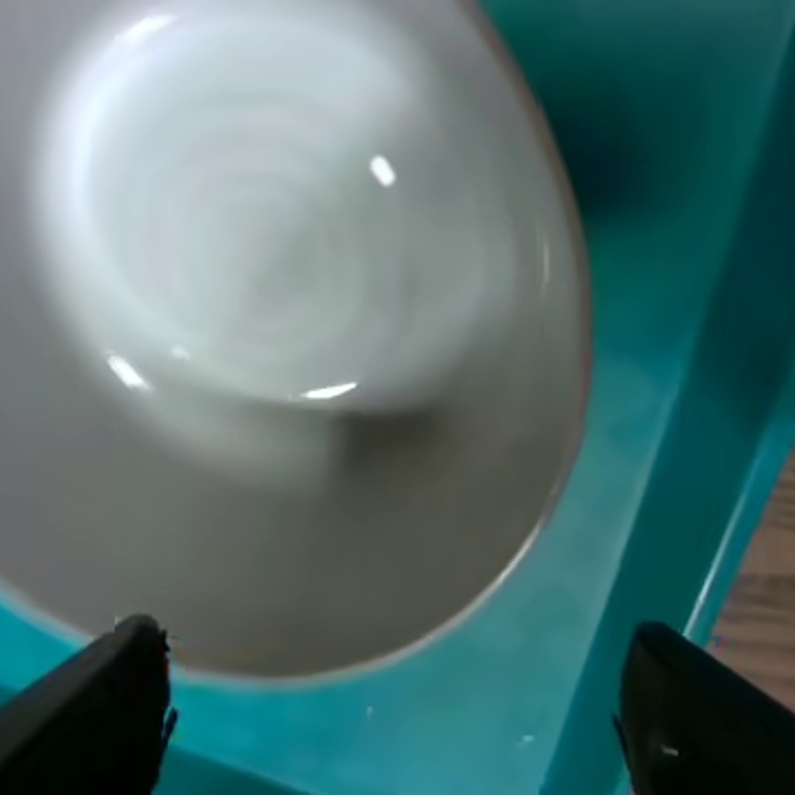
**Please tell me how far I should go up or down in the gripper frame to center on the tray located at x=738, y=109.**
2.6 in up in the wrist view.

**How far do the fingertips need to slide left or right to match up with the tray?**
2.1 in right or so.

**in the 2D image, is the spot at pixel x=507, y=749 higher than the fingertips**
No.

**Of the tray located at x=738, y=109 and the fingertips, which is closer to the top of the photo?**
The tray located at x=738, y=109 is nearer the top of the photo than the fingertips.

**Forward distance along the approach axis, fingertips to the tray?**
About 1.7 in along the axis.

